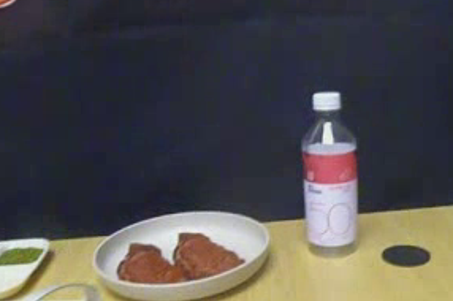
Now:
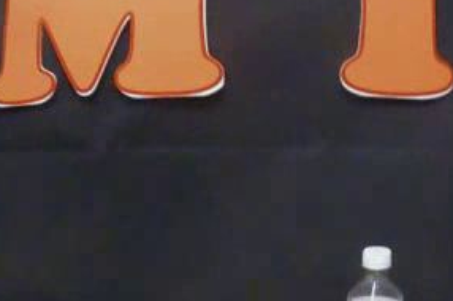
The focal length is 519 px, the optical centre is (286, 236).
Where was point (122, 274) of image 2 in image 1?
[92, 157]
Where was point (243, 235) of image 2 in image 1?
[204, 108]
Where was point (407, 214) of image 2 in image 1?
[362, 78]
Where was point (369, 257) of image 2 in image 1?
[319, 101]
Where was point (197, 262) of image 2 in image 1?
[162, 138]
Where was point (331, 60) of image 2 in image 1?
out of view
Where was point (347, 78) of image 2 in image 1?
out of view
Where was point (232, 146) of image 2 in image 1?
[188, 26]
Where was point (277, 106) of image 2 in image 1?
out of view
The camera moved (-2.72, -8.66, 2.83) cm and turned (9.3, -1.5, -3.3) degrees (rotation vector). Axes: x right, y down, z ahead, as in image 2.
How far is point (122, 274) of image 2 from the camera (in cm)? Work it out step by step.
Match in image 1: (92, 157)
Lens distortion: too large to triangulate
Estimated depth ~ 66.6 cm
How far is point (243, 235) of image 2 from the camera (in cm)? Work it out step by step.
Match in image 1: (204, 108)
Lens distortion: too large to triangulate
Estimated depth ~ 65.3 cm
